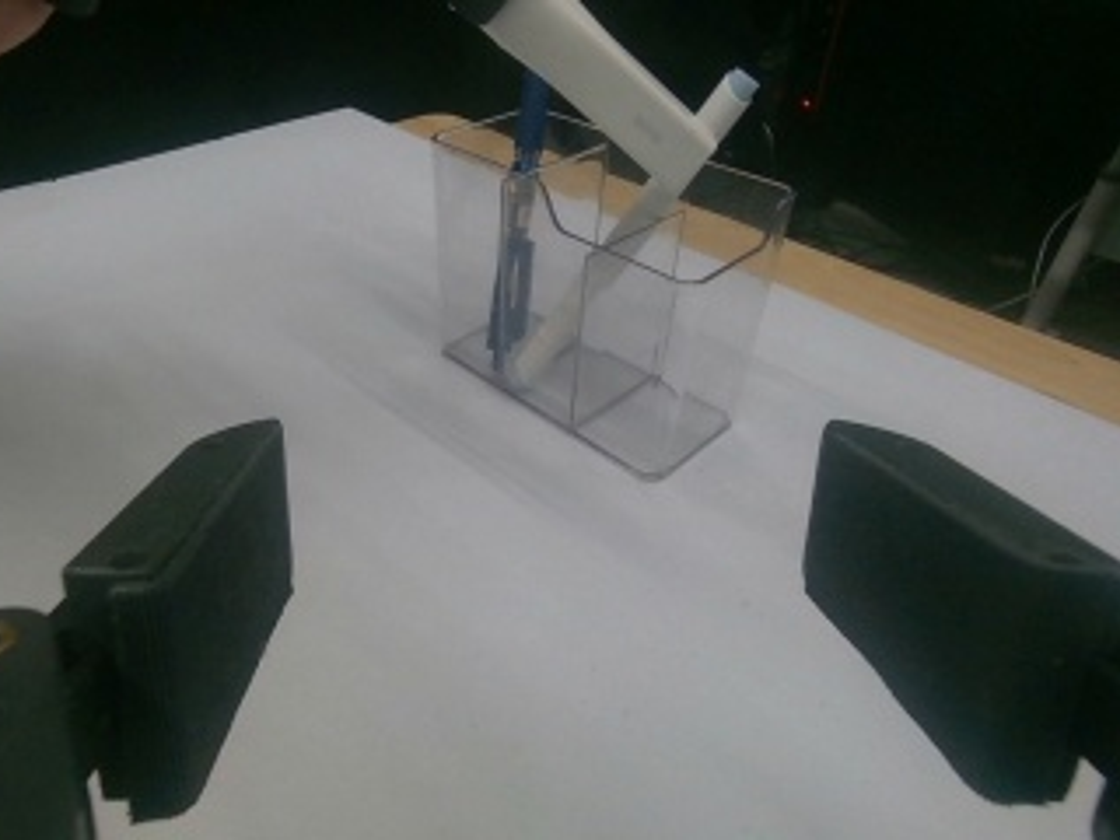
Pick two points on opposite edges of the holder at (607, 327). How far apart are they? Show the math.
Physical size ≈ 13.2 cm
Opposite edges: (438, 245), (749, 342)
Apparent size = sqrt((749 - 438)^2 + (342 - 245)^2) = 326 px
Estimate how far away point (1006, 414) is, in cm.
32.8
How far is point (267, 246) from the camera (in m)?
0.45
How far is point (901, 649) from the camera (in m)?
0.08
